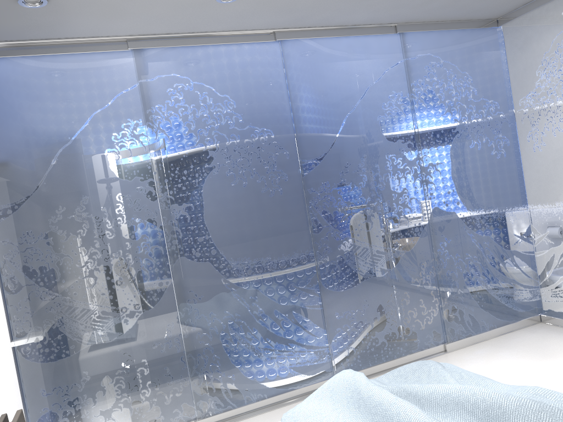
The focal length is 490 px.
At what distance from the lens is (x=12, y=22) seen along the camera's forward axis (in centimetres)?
276

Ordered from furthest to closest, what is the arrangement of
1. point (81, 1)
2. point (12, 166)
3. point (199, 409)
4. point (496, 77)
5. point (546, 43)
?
point (496, 77)
point (546, 43)
point (199, 409)
point (12, 166)
point (81, 1)

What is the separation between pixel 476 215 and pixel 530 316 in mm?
1083

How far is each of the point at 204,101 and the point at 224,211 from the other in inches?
31.3

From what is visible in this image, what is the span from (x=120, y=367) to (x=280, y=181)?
1711 millimetres

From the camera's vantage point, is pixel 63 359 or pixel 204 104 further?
pixel 204 104

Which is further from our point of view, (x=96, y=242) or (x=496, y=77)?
(x=496, y=77)

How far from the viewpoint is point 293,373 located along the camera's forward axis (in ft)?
12.0

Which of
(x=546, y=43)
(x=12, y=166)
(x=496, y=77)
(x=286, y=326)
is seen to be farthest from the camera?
(x=496, y=77)

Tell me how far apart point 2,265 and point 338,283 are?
91.2 inches

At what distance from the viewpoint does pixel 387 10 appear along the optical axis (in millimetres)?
3610

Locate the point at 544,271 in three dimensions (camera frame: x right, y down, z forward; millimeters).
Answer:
(2320, 536, 4299)

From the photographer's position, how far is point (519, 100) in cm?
424

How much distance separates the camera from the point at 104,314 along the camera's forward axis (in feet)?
10.6

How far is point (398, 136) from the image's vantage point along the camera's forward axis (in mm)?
3982

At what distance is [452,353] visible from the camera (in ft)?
13.3

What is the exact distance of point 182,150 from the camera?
3409 millimetres

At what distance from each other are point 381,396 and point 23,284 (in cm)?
229

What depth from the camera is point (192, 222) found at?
3422 mm

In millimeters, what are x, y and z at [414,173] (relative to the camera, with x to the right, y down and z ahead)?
(1101, -306, 4025)

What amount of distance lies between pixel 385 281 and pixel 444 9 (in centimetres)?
219

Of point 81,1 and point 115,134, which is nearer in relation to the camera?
point 81,1

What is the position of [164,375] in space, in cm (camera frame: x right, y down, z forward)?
(-81, 114, 337)
